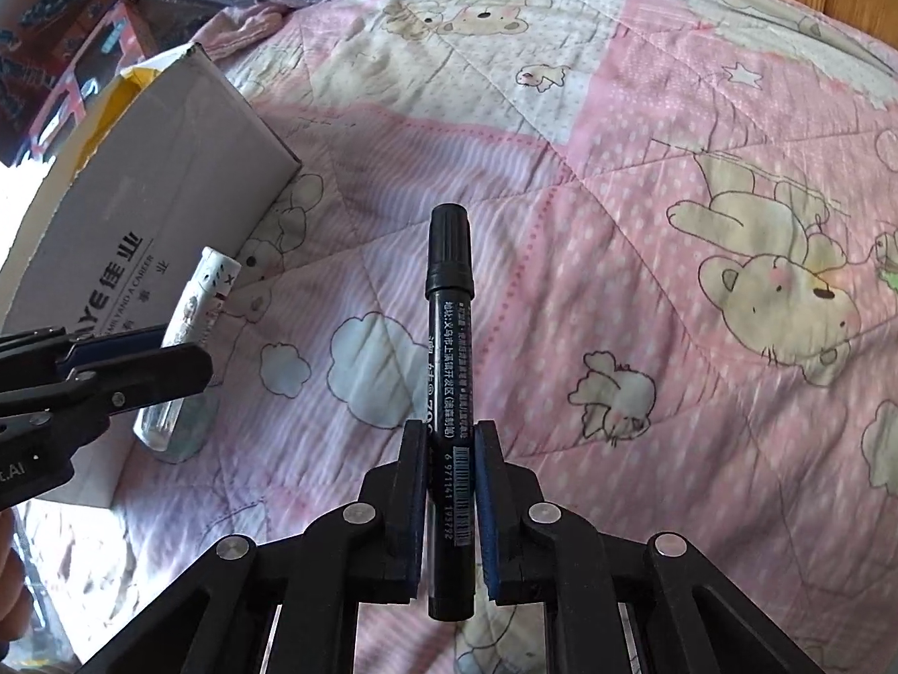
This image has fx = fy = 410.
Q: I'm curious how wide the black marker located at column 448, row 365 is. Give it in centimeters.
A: 1.3 cm
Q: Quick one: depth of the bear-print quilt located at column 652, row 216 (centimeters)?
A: 17.0 cm
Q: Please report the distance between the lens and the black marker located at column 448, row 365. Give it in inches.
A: 4.8 in
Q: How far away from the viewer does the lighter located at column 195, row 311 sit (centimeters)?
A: 13.2 cm
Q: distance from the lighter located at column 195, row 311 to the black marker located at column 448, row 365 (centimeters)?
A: 9.5 cm
